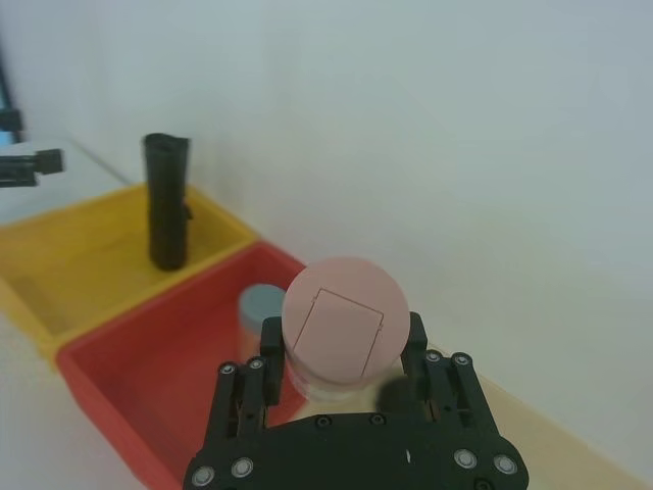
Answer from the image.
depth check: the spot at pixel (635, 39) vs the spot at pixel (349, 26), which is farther The spot at pixel (349, 26)
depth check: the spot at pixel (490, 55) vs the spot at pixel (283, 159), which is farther The spot at pixel (283, 159)
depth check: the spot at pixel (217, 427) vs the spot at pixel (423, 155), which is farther The spot at pixel (423, 155)
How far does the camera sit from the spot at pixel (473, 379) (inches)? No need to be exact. Roughly 6 in
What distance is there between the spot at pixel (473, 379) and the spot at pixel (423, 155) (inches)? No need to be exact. Roughly 9 in
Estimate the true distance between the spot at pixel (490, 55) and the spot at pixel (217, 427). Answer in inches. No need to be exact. Roughly 11 in
